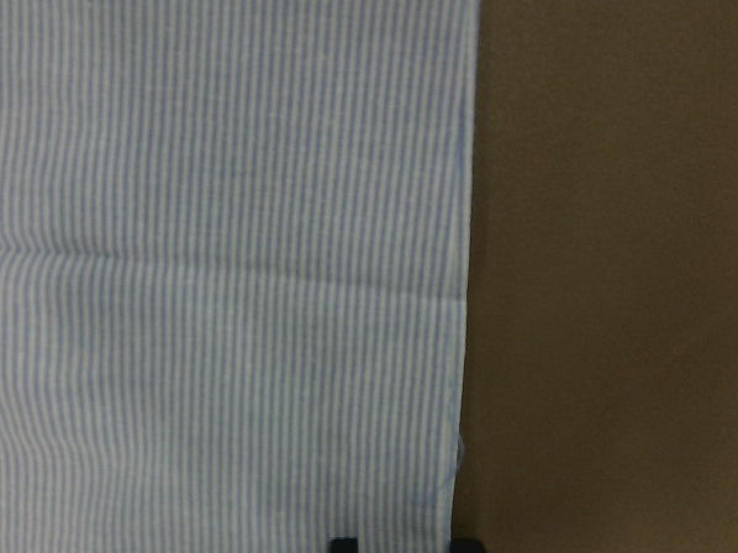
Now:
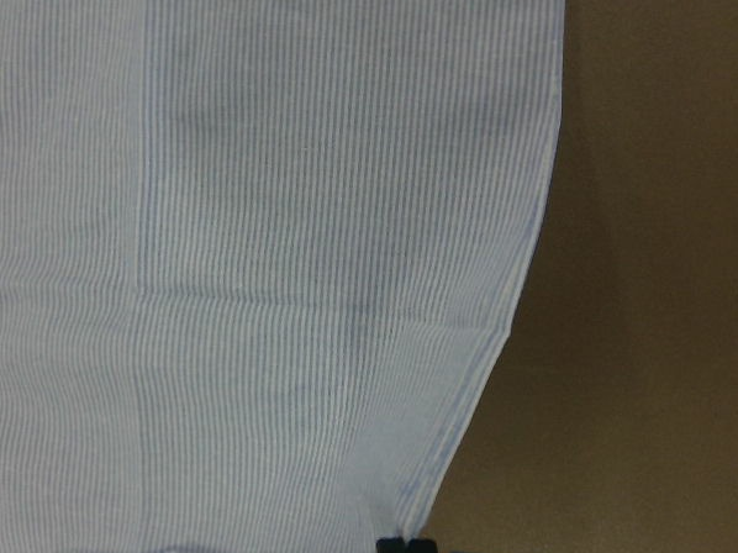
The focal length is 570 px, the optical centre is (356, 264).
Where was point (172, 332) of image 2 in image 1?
out of view
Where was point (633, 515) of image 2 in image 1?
[577, 539]
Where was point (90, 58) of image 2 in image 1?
out of view
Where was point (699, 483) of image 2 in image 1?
[664, 493]
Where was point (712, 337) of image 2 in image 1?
[689, 293]
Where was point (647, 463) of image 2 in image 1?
[596, 469]
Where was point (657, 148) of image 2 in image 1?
[621, 16]
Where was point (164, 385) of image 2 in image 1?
out of view
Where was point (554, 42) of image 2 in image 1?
out of view
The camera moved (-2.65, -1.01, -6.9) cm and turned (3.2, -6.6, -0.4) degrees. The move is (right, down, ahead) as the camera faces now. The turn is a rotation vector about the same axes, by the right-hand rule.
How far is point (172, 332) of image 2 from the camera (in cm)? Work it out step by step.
Same point in image 1: out of view, so can't triangulate
Depth by eye ≈ 22.3 cm
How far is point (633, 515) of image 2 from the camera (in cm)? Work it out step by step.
Same point in image 1: (577, 539)
Lens distortion: small
Corrected for the turn = (577, 539) rotated by (-3.2, 6.6, 0.4) degrees = (662, 598)
Disparity in y = 598 - 515 = 83 px
Pixels from centre = 598 - 264 = 334 px
Depth = (focal length × move down - pixels from centre × move ahead) / disparity = (570 × (-1.01) - 334 × (-6.9)) / 83 = (-575.7 - (-2304.6)) / 83 = 1728.9 / 83 = 20.8 cm
